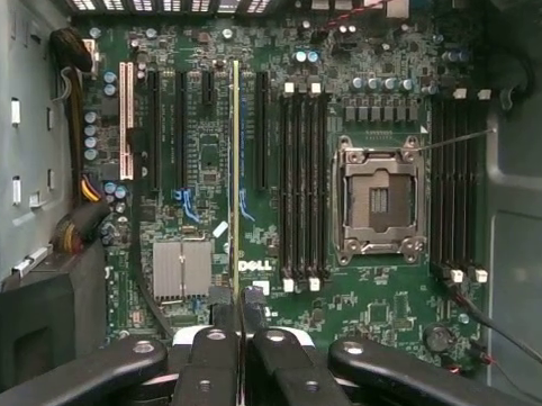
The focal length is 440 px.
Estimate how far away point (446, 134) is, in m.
0.357
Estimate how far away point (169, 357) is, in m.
0.105
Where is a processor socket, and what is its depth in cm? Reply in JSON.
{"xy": [379, 181], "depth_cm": 35.1}
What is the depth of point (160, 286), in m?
0.333
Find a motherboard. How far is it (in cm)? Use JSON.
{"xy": [286, 179], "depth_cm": 34.6}
